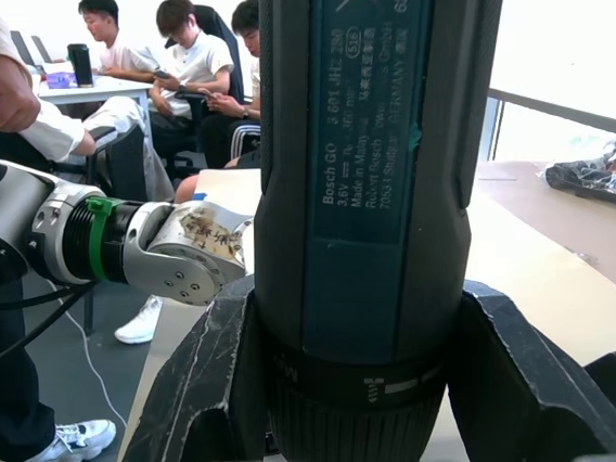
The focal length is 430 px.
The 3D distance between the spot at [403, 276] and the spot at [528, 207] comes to 21.9 inches.
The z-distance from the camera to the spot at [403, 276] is 2.5 inches.
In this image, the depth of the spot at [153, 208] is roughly 10.7 inches.
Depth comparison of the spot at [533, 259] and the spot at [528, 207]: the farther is the spot at [528, 207].
